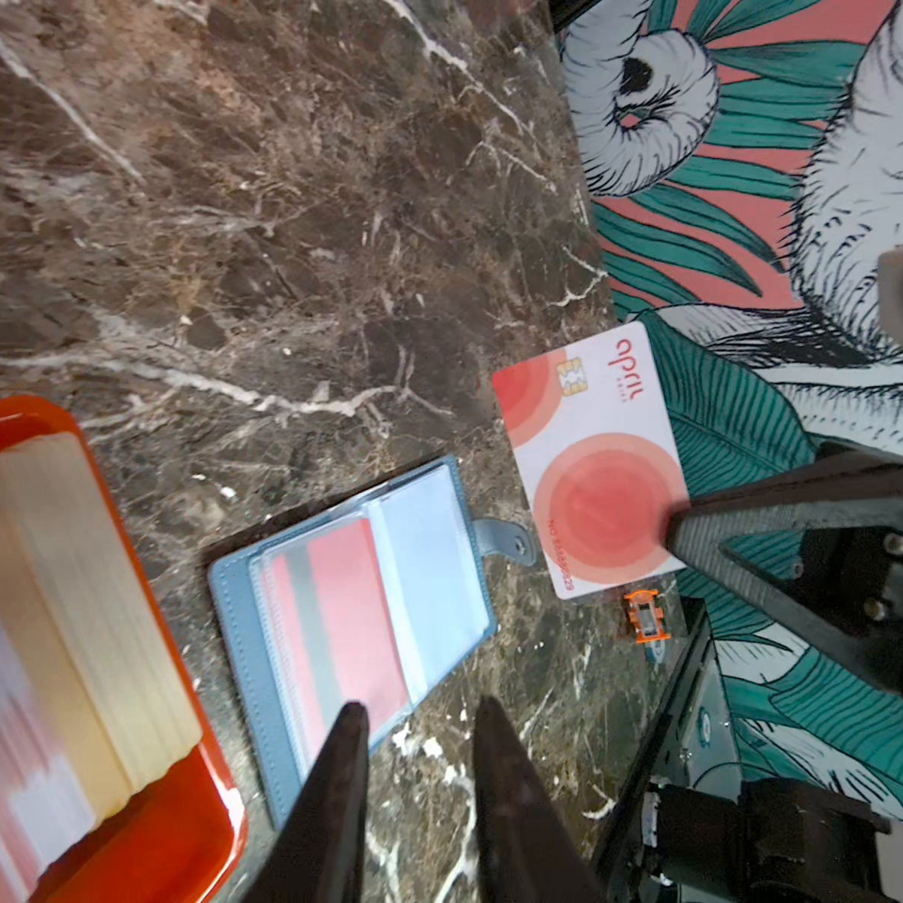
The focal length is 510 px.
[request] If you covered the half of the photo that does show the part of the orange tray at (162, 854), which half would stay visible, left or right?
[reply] right
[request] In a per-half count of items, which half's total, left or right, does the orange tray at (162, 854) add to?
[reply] left
